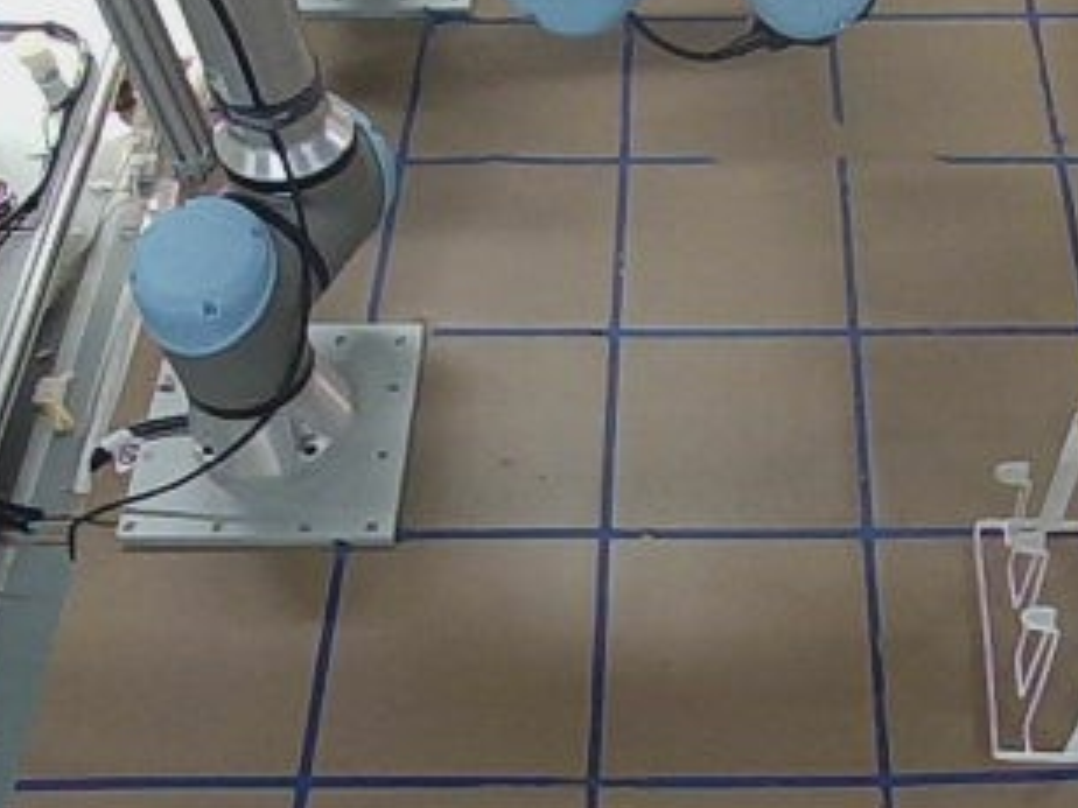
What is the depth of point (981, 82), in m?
1.483
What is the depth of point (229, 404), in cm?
110.6
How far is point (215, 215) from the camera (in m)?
1.043
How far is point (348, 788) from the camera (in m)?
1.059
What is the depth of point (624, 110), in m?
1.455
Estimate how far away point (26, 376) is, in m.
2.140
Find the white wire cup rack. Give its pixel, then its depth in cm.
(1072, 648), 111.3 cm
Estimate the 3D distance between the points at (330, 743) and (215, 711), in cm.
10.4
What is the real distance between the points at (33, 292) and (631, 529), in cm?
156.4
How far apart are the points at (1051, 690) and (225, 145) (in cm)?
82.5
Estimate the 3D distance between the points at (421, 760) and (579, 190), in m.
0.668
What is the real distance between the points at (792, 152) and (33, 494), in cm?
146.8
